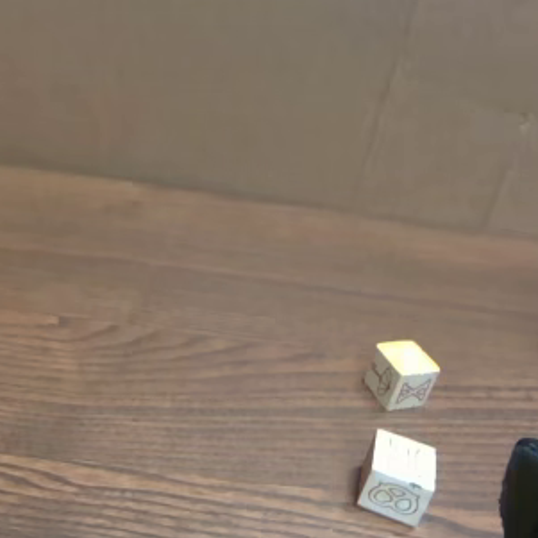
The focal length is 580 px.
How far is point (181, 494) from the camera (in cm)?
29.1
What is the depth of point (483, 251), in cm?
58.7
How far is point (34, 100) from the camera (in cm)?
59.5
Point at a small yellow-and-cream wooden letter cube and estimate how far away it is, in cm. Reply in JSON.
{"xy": [397, 474], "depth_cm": 28.0}
